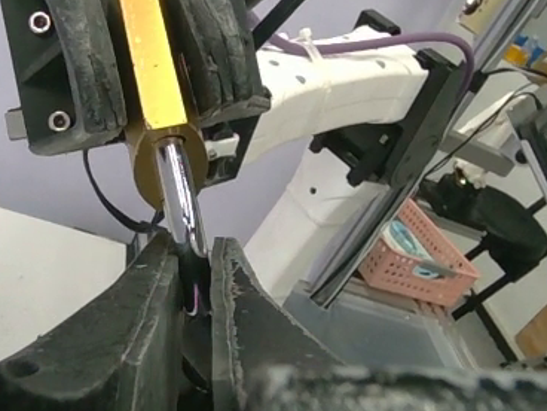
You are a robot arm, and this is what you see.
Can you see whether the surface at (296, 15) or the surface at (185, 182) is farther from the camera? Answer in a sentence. The surface at (296, 15) is the more distant one.
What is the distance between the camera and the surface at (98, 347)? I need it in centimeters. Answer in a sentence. It's roughly 8.1 cm from the lens.
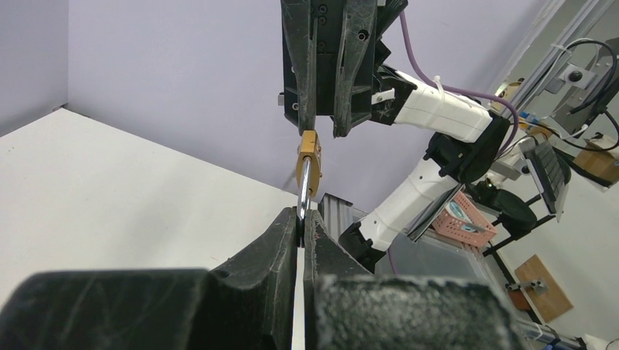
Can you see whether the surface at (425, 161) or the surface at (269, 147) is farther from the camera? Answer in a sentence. The surface at (269, 147) is the more distant one.
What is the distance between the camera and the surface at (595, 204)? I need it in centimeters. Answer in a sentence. It's roughly 218.3 cm from the lens.
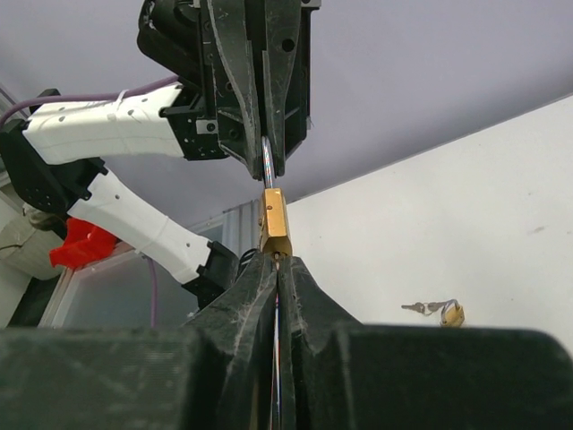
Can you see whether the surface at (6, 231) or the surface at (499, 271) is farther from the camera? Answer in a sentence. The surface at (6, 231) is the more distant one.
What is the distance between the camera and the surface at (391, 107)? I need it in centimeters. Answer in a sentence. It's roughly 75.8 cm from the lens.
